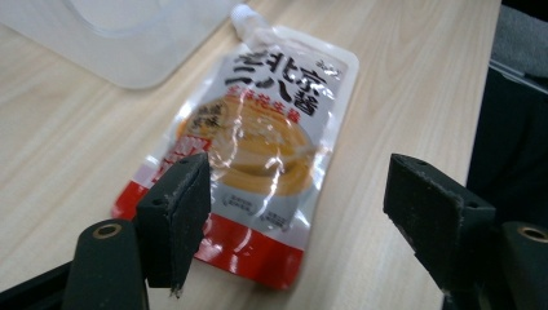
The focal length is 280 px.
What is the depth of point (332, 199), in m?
0.16
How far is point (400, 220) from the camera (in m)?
0.09
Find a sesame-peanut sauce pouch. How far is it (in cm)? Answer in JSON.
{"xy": [259, 118], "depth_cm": 15.3}
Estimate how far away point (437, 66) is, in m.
0.22
